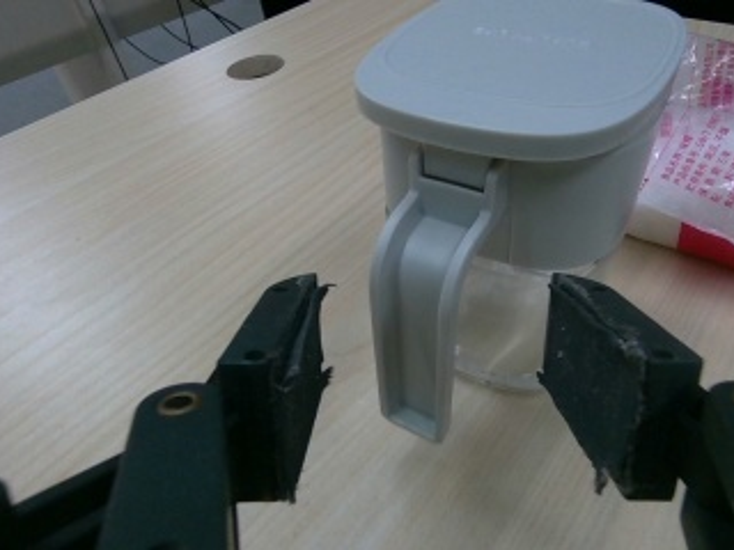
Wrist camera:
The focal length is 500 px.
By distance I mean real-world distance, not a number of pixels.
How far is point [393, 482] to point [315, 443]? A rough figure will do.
32 millimetres
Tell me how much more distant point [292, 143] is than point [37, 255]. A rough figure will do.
55 millimetres
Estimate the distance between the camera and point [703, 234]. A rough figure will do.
197 millimetres
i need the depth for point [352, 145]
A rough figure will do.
318 millimetres
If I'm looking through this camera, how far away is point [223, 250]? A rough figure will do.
260 millimetres
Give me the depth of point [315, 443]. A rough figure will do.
179 millimetres
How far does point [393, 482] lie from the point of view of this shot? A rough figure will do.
165 millimetres
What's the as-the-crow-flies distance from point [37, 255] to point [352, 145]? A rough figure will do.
186 millimetres
